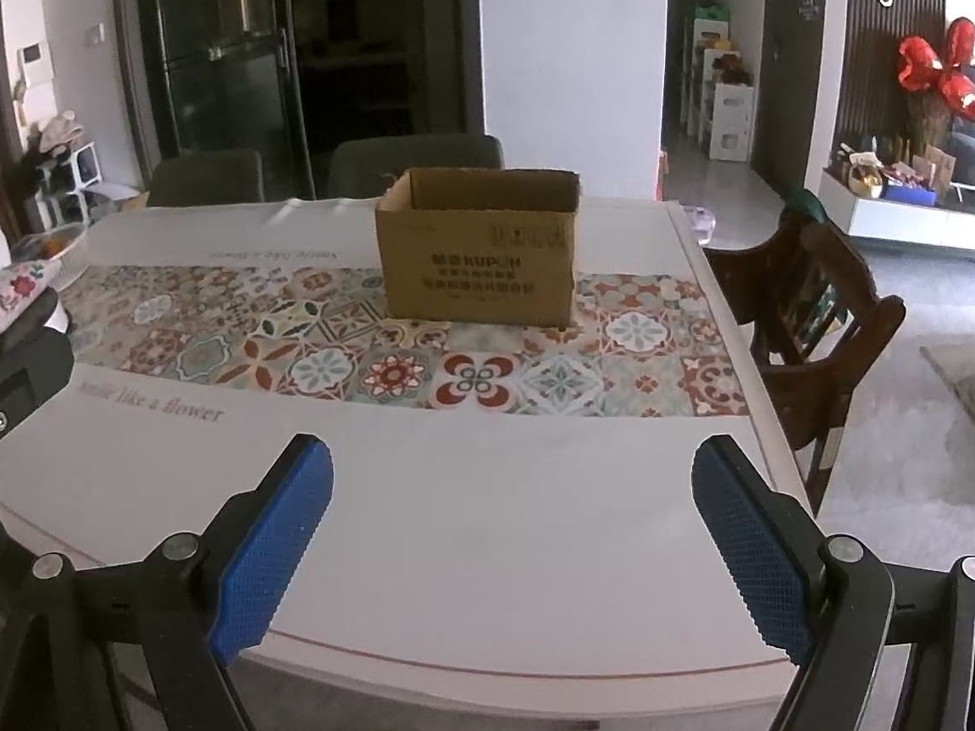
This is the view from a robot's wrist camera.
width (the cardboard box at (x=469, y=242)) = 0.225 m.
